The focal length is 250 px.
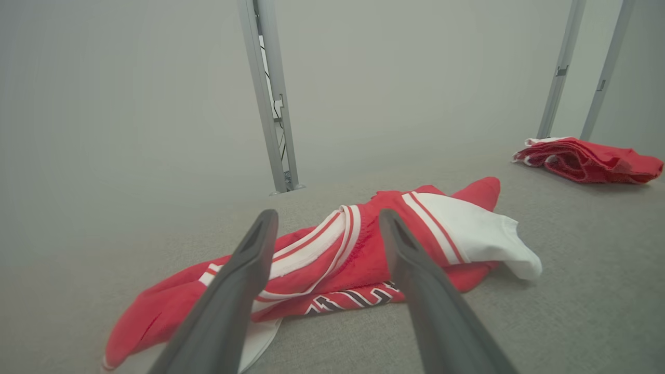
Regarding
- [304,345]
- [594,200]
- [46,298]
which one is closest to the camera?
[304,345]

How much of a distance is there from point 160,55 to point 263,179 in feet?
1.161

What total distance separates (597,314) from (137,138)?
790 millimetres

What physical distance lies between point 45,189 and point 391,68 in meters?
0.887

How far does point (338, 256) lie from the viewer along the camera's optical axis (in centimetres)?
22.9

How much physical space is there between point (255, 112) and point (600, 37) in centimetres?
109.8

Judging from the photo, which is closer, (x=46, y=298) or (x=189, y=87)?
(x=46, y=298)

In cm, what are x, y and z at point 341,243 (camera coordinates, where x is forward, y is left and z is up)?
(23.4, -0.9, -4.2)

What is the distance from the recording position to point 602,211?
31.1 cm

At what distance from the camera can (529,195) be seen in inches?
14.03

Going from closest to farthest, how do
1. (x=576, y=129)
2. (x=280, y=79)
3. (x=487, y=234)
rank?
(x=487, y=234), (x=280, y=79), (x=576, y=129)

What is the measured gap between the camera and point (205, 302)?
0.065 m

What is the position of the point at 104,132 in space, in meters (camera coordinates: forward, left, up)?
(0.543, 0.494, 0.143)

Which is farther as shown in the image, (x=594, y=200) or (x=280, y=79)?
(x=280, y=79)

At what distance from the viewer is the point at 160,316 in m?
0.135

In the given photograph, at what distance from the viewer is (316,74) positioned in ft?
2.109

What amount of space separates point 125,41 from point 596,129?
136.2 cm

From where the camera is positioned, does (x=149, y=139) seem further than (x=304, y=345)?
Yes

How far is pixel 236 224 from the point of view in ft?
1.191

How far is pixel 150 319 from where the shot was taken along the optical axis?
0.133m

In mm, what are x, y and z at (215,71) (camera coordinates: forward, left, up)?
(565, 256, 282)

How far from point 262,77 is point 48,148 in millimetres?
484

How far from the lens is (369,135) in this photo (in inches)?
29.95
